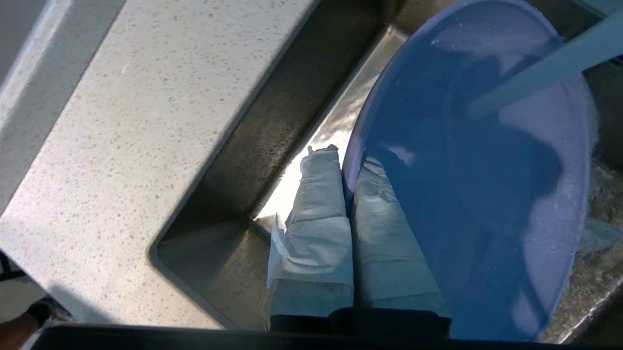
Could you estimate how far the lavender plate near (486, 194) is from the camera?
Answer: about 185 mm
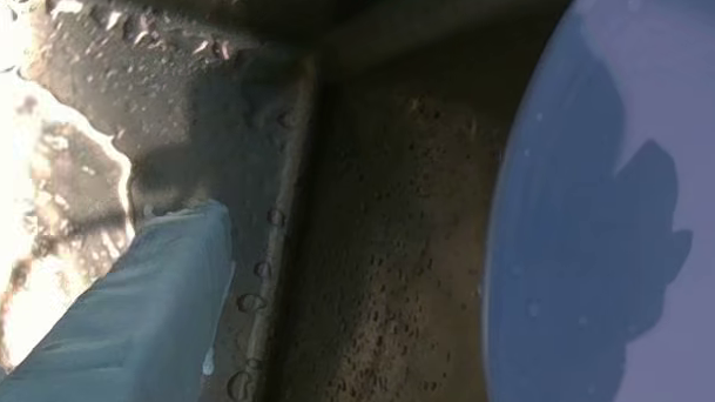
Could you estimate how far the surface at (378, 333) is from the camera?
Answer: about 284 mm
